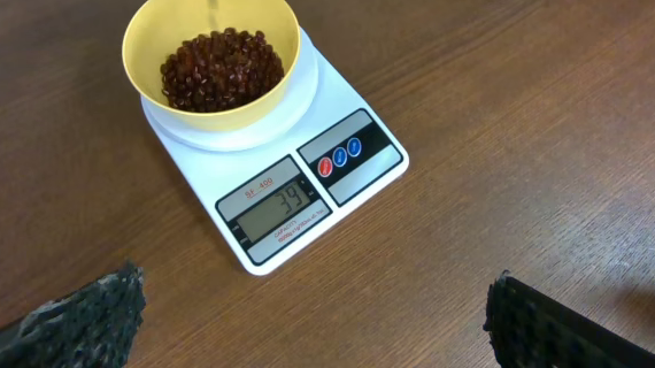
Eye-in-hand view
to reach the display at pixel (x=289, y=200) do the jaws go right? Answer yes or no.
no
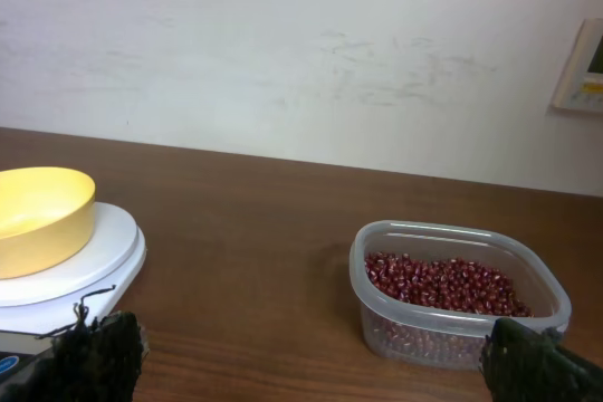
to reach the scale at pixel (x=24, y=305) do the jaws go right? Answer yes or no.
no
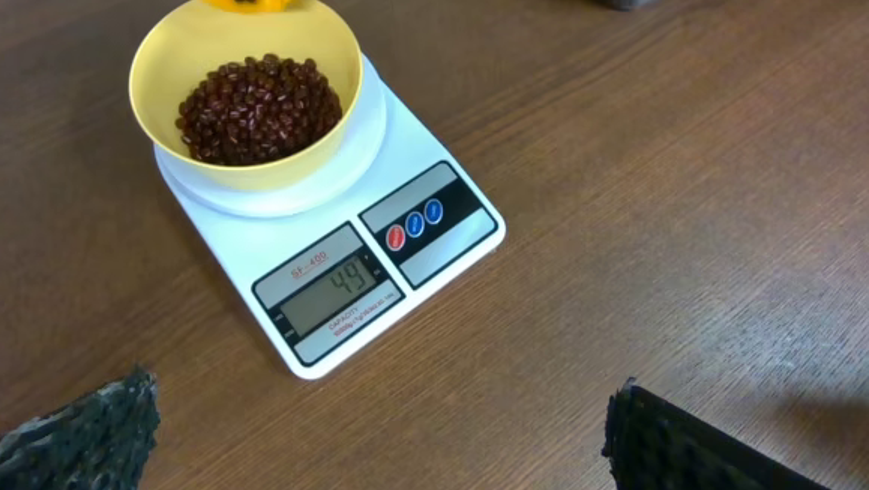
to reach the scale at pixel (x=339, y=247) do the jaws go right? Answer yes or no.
no
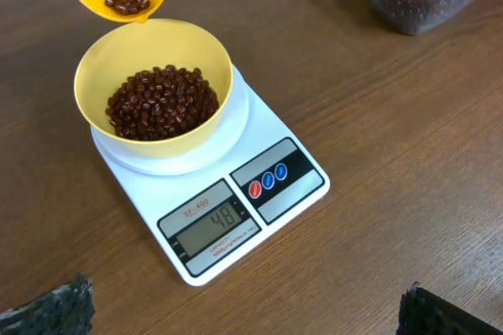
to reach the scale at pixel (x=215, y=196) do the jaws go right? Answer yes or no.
no
